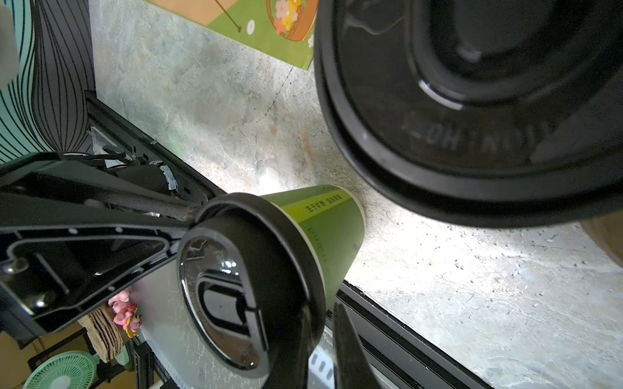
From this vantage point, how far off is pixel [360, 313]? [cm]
21.0 centimetres.
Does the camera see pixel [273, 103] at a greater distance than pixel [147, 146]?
Nope.
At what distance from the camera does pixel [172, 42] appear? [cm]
27.4 centimetres.
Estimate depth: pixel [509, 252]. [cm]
14.2 centimetres.
